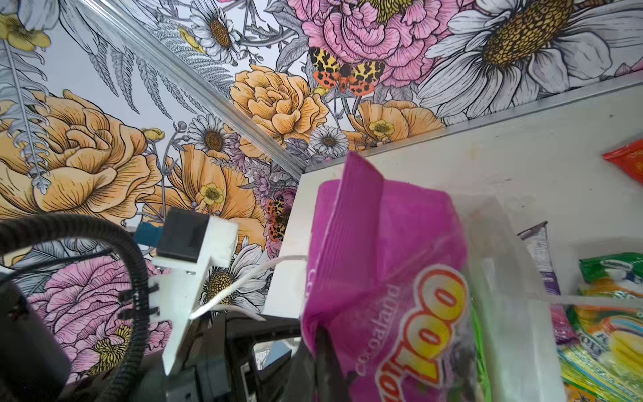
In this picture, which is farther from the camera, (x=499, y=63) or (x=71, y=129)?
(x=71, y=129)

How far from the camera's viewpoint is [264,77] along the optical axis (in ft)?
1.812

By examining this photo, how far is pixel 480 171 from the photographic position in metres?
0.432

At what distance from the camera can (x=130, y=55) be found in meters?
0.518

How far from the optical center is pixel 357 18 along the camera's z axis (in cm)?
39.1

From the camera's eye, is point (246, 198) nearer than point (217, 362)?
No

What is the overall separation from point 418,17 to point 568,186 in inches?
13.30

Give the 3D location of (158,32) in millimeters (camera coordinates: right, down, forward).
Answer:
(-357, -386, 517)

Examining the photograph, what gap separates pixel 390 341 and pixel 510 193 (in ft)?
1.421

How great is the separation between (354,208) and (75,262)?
598mm

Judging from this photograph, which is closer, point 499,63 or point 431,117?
point 499,63

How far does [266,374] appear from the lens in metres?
0.181

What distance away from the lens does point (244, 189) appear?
70.9 cm

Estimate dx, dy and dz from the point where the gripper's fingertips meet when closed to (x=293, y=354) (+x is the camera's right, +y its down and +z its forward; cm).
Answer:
(-1.7, 5.8, 9.1)

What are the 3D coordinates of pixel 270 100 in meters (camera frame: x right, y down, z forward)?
(-0.121, -0.285, 0.613)

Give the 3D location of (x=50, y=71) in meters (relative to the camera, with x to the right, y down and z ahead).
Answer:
(-0.498, -0.251, 0.427)

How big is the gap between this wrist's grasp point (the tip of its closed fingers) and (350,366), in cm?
1.7

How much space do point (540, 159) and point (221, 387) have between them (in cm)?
52.7

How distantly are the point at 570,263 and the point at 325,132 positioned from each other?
1.834 feet

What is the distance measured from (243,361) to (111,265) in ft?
1.636

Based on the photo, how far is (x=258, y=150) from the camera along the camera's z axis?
0.756 m

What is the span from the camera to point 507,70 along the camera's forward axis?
401mm

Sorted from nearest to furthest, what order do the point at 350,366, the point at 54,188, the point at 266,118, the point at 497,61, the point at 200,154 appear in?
the point at 350,366 → the point at 497,61 → the point at 54,188 → the point at 200,154 → the point at 266,118

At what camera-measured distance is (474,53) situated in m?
0.390

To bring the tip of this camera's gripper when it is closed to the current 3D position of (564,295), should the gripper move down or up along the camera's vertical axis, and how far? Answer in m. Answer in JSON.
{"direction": "down", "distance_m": 0.052}

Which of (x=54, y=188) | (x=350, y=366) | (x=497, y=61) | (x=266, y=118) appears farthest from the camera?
(x=266, y=118)

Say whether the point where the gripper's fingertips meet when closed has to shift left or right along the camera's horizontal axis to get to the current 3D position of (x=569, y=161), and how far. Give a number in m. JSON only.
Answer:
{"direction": "right", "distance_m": 0.399}
